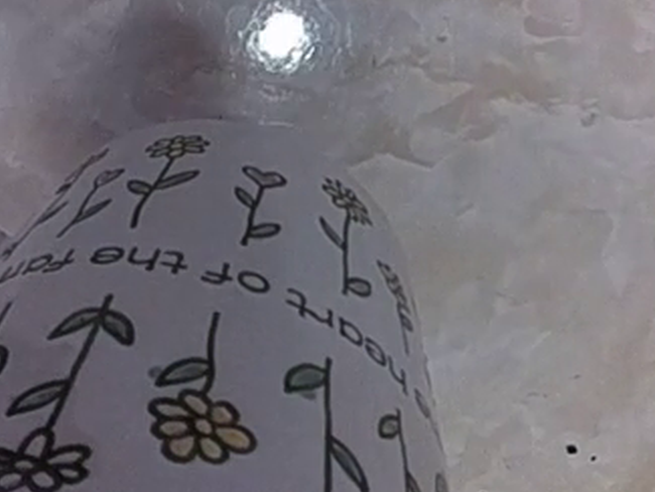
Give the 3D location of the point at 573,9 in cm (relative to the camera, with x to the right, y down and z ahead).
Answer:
(7.9, -7.7, 21.3)

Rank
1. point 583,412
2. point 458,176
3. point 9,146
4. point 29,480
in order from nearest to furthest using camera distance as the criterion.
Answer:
point 29,480 → point 9,146 → point 458,176 → point 583,412

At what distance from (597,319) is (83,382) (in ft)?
0.695

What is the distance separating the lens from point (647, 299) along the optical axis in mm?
244

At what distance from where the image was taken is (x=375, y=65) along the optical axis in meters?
0.209

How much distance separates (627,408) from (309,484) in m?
0.226

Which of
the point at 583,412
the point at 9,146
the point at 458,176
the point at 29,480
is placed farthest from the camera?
the point at 583,412

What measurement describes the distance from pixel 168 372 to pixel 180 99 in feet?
0.479

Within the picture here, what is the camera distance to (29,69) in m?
0.195

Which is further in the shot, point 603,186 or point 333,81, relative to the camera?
point 603,186

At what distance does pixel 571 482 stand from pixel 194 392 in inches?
9.10

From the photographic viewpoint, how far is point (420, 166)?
219mm

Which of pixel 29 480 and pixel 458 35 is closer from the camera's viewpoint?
pixel 29 480

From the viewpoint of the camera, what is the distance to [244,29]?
0.201 metres

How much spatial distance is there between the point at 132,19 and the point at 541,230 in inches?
5.77

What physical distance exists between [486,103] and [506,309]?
7.0 cm

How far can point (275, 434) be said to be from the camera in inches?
2.72

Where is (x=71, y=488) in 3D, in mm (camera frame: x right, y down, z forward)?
(-23, 21, 58)

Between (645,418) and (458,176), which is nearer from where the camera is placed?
(458,176)

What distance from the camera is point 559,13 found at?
0.697 ft

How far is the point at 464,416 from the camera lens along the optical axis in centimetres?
24.4

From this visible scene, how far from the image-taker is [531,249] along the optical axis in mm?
231

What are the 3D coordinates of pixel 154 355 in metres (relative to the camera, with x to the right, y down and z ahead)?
(-0.018, 0.012, 0.073)
